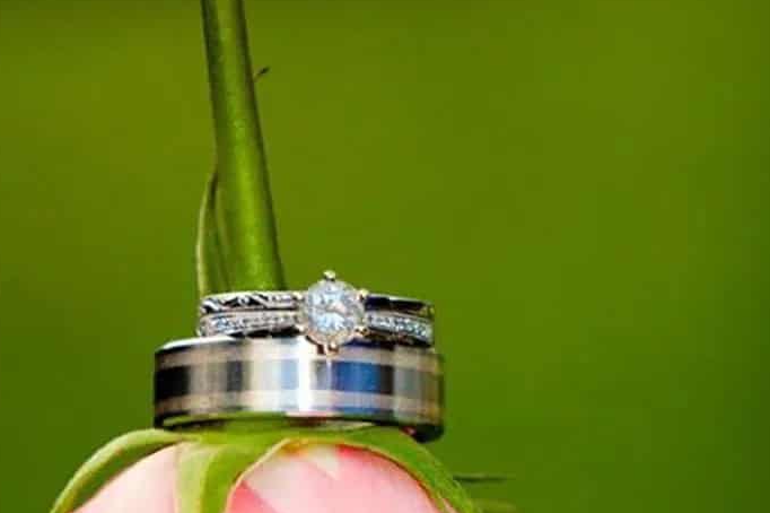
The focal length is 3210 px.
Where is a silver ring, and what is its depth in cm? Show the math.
Position in the image: (297, 382)
Opposite edges: (154, 379), (443, 388)
Apparent size = √((443 − 154)² + (388 − 379)²) = 289 px
Real size ≈ 2.3 cm
Depth = focal length × real size / apparent size = 3210 × 2.3 / 289 = 25.5 cm
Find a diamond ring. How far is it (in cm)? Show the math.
Position in the image: (318, 314)
Opposite edges: (199, 312), (431, 321)
Apparent size = √((431 − 199)² + (321 − 312)²) = 232 px
Real size ≈ 1.8 cm
Depth = focal length × real size / apparent size = 3210 × 1.8 / 232 = 24.9 cm
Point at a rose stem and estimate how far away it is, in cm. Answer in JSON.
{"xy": [228, 48], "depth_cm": 23.8}
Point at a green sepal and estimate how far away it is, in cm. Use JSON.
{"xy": [464, 512], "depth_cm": 24.7}
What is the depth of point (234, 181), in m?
0.243
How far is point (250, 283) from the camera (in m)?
0.249
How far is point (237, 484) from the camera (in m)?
0.238
